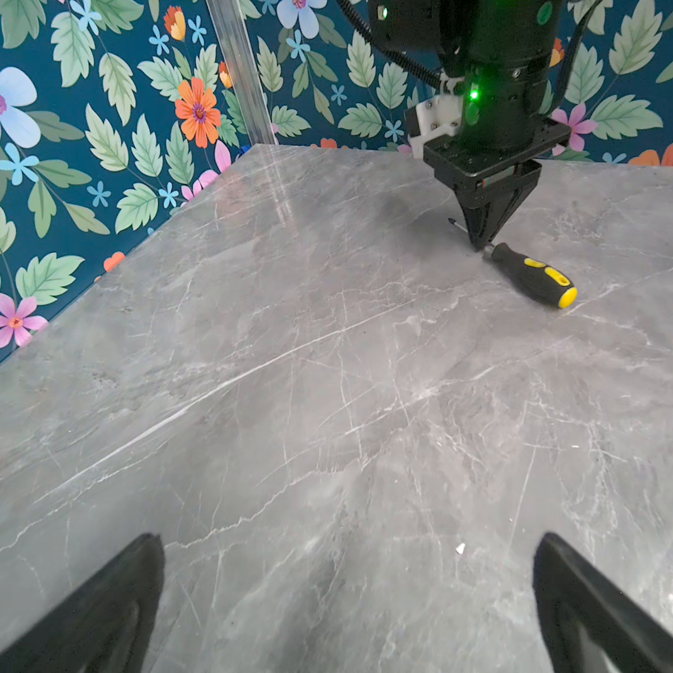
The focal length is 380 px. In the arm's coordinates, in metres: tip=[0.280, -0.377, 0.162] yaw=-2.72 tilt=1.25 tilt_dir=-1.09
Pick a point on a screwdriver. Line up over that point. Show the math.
Screwdriver: pixel (538, 279)
Going straight down, the gripper lands at: (397, 653)
Gap right in the image ~ 0.144 m
Gap up in the image ~ 0.225 m
Image right, in the arm's axes = (cos(yaw), sin(yaw)) = (cos(-2.72), sin(-2.72)) = (-0.912, -0.409)
Image up, in the arm's axes = (-sin(yaw), cos(yaw)) = (0.409, -0.912)
Move = gap right * image right + gap up * image up = 0.144 * (-0.912, -0.409) + 0.225 * (0.409, -0.912) = (-0.039, -0.264) m
New position = tip + move = (0.280, -0.377) + (-0.039, -0.264) = (0.241, -0.641) m
Distance to move = sqrt((-0.039)**2 + (-0.264)**2) = 0.267 m
Lined up before the move (within 0.02 m)? 0.267 >= 0.02, so no
